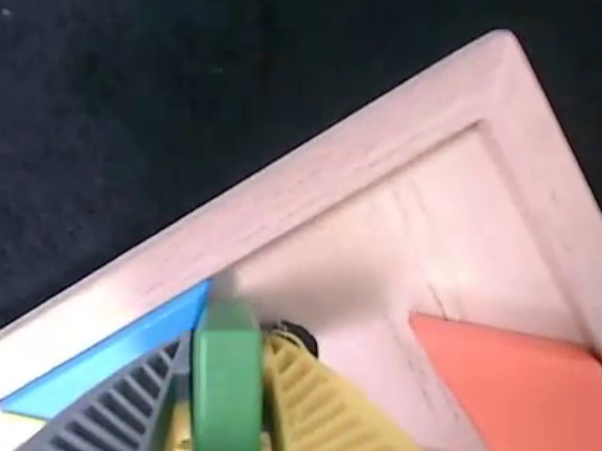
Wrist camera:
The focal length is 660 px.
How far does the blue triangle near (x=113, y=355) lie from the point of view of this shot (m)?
The blue triangle near (x=113, y=355) sits about 0.118 m away.
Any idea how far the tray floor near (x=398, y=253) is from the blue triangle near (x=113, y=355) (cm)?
My estimate is 5.4 cm.
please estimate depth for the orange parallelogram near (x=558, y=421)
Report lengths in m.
Estimated at 0.125 m.
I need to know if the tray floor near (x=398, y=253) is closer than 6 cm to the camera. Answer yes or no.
No.
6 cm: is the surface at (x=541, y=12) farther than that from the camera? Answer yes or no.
Yes.
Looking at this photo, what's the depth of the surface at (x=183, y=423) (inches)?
I'd estimate 4.4 in.
